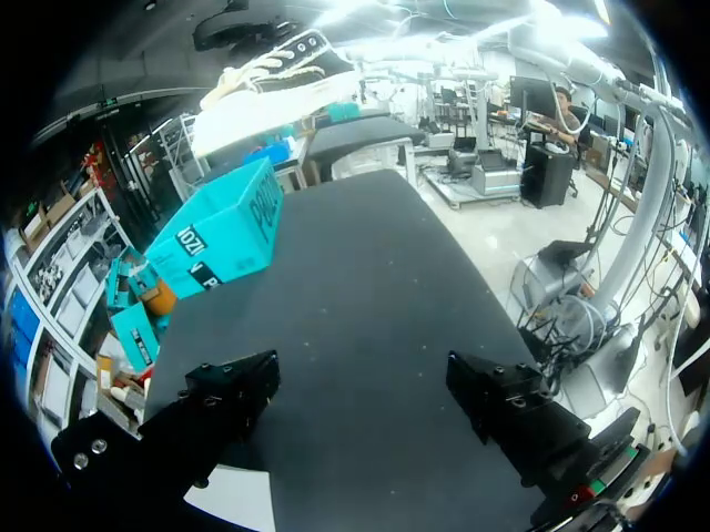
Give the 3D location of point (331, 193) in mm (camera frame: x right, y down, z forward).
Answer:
(-94, -244, 685)

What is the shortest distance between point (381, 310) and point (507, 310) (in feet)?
3.042

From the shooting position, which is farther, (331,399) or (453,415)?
(331,399)

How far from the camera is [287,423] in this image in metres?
0.242

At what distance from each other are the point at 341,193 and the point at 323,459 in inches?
25.61

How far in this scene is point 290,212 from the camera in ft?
2.126

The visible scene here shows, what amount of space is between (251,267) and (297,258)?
10.5 cm

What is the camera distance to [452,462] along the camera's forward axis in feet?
0.582

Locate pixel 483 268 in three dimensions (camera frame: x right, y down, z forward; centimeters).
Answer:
(74.3, -2.8, 130.6)

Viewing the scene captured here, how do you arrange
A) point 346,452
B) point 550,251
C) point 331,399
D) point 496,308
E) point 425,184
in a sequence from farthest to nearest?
point 425,184 > point 550,251 > point 496,308 > point 331,399 > point 346,452

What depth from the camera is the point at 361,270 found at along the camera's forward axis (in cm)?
41.6

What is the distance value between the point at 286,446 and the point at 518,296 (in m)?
1.128

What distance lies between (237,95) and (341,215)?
0.436 m

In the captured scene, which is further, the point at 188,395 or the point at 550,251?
the point at 550,251

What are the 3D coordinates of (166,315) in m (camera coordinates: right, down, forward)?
(-1.421, 0.306, 1.250)

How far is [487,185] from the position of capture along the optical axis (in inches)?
65.24

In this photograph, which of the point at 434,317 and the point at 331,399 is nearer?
the point at 331,399

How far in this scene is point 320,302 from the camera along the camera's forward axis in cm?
38.1

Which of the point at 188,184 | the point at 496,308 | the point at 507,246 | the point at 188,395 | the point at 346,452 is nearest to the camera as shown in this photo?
the point at 188,395

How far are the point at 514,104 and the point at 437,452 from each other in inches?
98.72

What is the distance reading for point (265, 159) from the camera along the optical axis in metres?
0.618

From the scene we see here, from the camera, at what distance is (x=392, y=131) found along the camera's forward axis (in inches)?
51.39

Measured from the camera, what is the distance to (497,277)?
123.5 centimetres
